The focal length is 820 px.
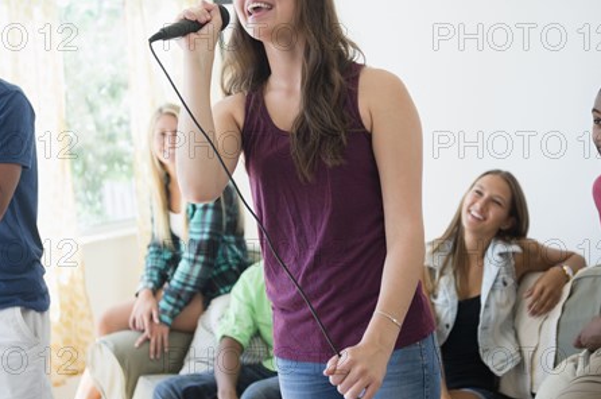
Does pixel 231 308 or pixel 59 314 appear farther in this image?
pixel 59 314

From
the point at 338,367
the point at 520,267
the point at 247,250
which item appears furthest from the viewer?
the point at 247,250

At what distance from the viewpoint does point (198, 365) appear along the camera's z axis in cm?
297

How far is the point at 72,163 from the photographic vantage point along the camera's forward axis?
12.8 ft

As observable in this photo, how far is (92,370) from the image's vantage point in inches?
118

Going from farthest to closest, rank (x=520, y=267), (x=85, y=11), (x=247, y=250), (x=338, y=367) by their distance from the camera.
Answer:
(x=85, y=11), (x=247, y=250), (x=520, y=267), (x=338, y=367)

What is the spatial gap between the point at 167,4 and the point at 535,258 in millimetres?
2315

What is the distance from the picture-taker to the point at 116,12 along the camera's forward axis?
4.06 meters

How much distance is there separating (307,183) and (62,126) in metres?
2.53

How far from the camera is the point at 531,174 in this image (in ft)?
9.86

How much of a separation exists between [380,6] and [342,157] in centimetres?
216

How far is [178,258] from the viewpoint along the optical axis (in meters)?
3.26

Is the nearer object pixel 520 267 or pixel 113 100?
pixel 520 267

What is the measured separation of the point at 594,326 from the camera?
86.9 inches

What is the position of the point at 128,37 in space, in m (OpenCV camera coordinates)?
(-0.84, -0.79, 3.99)

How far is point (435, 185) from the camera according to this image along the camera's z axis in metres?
3.32

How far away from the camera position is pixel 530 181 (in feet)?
9.87

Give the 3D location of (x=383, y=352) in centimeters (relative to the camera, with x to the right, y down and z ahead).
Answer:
(13, 24, 127)

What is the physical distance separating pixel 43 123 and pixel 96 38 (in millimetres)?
630

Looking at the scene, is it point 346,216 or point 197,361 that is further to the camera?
point 197,361

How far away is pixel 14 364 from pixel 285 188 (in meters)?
0.87

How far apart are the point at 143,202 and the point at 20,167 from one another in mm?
2203

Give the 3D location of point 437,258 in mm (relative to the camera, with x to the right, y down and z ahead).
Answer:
(453, 194, 2721)
